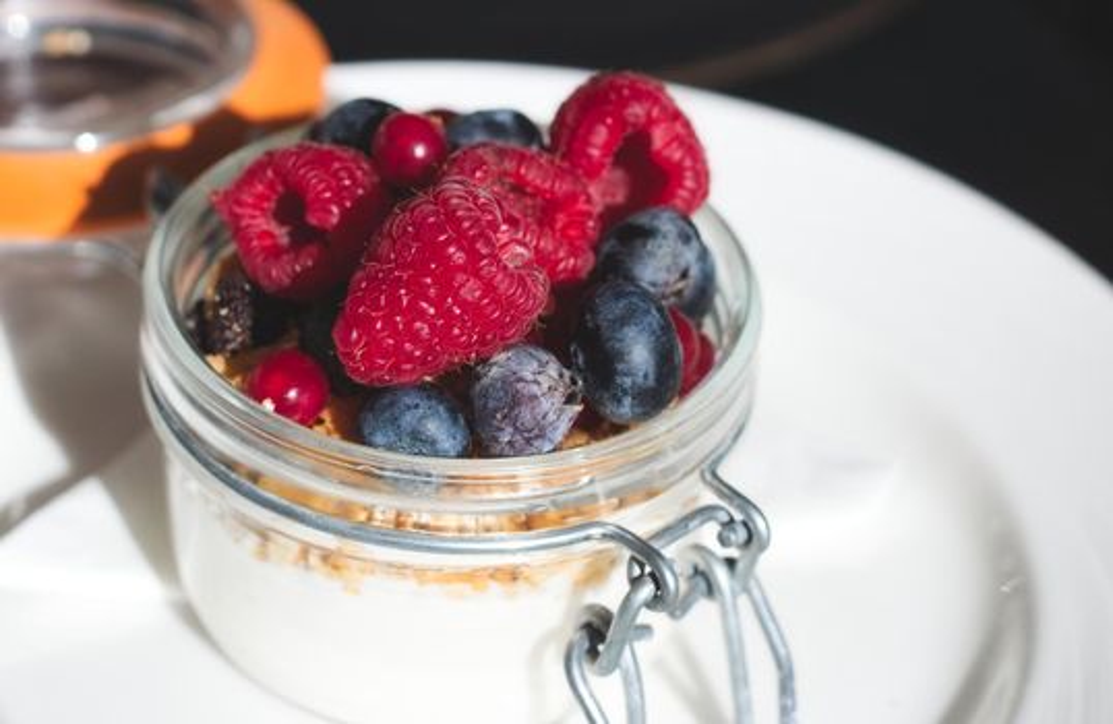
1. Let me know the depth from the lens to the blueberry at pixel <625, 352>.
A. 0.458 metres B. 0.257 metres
B. 0.257 metres
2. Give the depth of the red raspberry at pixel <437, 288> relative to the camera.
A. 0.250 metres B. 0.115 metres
A. 0.250 metres
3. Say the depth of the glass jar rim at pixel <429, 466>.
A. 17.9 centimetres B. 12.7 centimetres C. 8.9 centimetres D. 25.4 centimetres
D. 25.4 centimetres
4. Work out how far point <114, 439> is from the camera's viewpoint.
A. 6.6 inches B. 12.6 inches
B. 12.6 inches
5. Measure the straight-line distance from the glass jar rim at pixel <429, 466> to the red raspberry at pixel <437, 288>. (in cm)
1.9 centimetres.
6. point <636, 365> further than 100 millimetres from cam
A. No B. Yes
B. Yes
